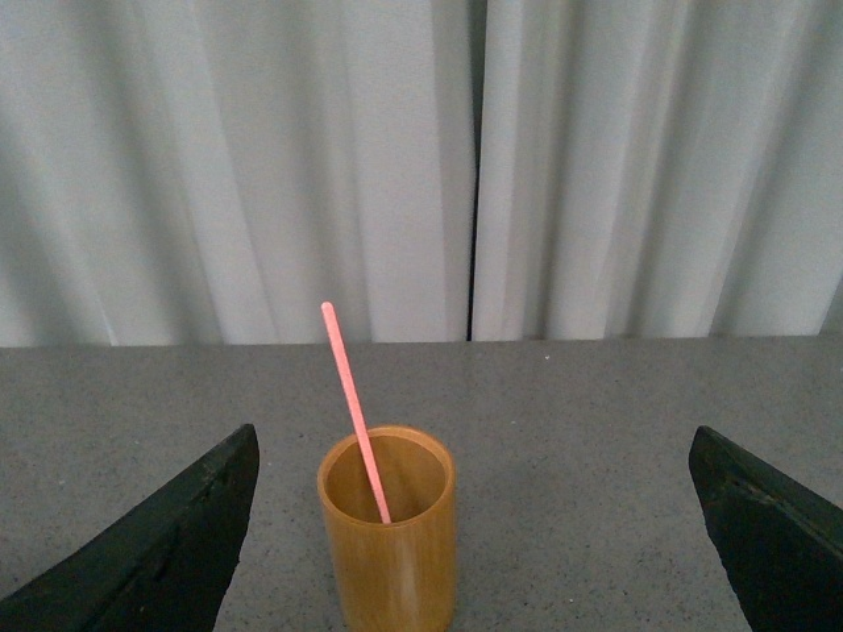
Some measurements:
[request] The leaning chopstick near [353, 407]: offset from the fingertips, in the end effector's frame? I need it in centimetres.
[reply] The gripper should go 5.1 centimetres left, 13.9 centimetres down and 18.0 centimetres forward.
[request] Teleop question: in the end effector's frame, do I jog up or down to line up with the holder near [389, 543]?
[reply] In the end effector's frame, pointing straight at the holder near [389, 543] requires the gripper to move down.
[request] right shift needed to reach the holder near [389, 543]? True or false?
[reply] False
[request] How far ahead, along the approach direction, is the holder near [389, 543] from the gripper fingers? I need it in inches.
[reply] The holder near [389, 543]: 4.1 inches.
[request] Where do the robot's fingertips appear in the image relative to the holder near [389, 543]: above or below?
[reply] The robot's fingertips appear above the holder near [389, 543] in the image.
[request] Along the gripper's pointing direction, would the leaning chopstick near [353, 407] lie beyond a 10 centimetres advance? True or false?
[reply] True
